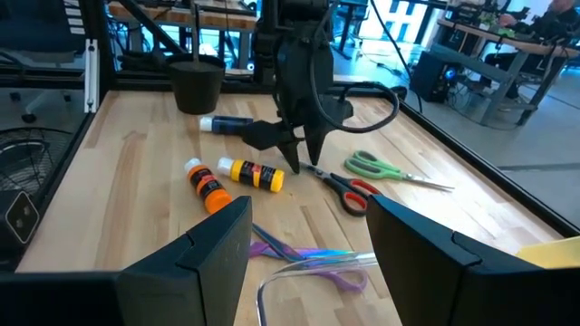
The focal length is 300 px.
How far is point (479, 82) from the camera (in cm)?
341.7
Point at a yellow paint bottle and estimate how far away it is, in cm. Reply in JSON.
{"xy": [258, 176], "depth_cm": 43.4}
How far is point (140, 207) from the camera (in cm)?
38.1
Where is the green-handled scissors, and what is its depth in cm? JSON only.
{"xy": [363, 164], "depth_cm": 53.7}
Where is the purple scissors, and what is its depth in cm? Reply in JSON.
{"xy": [283, 249], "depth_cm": 35.7}
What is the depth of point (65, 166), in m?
0.422
